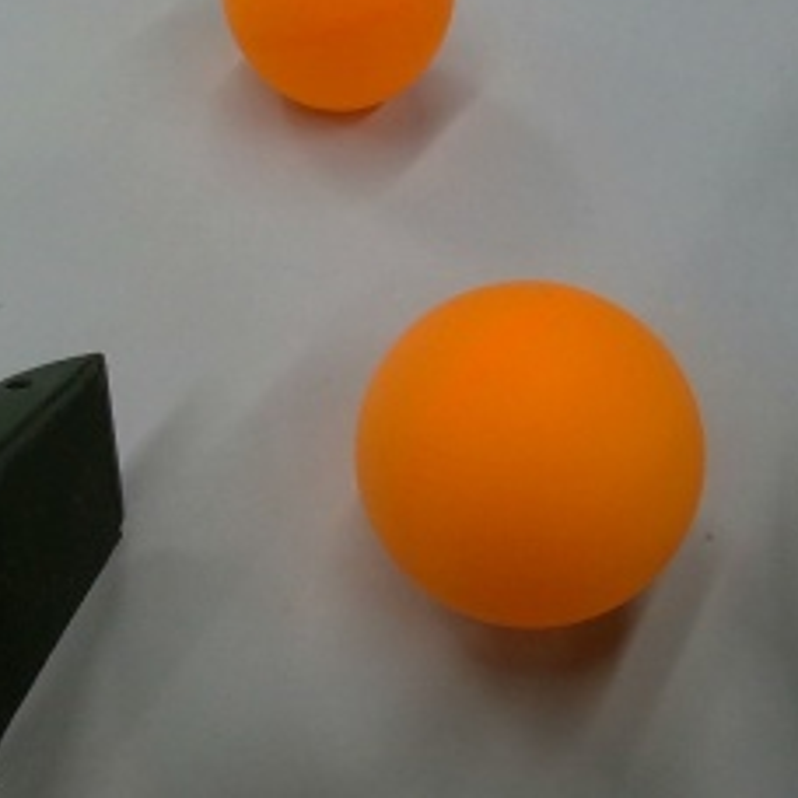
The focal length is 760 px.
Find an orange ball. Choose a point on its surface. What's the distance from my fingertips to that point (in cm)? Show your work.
Where the fingertips would meet: pixel (452, 391), depth ~ 11.2 cm
Orange ball: pixel (530, 439), depth ~ 7.6 cm
Forward = object depth - fingertip depth = 7.6 - 11.2 = -3.6 cm
Right of the fingertips ~ 0.5 cm
Down from the fingertips ~ 0.4 cm
Straight-line distance = sqrt(forward**2 + right**2 + down**2) = sqrt((-3.6)**2 + 0.5**2 + 0.4**2) = 3.7 cm
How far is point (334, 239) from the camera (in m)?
0.129
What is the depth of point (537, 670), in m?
0.098
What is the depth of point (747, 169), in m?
0.148
